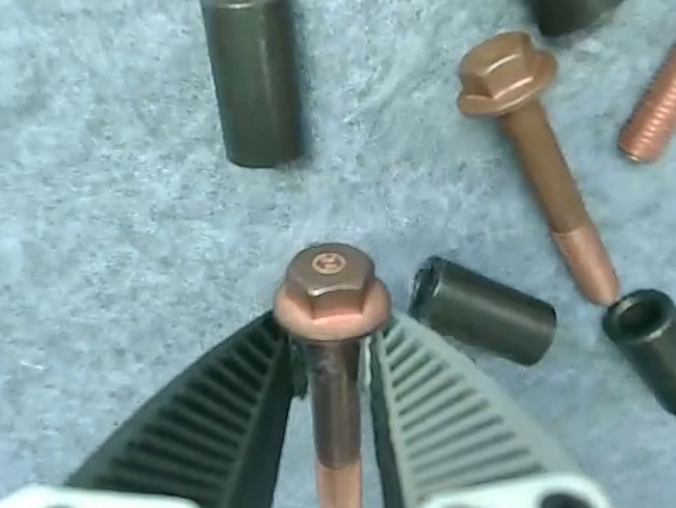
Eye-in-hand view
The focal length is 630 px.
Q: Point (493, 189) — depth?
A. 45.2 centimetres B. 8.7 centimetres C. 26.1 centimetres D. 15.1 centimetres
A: D
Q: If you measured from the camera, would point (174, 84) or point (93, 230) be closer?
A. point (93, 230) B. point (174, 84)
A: B
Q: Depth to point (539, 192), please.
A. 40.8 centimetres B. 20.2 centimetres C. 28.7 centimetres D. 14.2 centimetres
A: D
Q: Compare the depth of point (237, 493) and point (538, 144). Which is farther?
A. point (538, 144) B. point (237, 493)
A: A
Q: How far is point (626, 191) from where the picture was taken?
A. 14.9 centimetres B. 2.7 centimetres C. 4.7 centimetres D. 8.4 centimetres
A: A
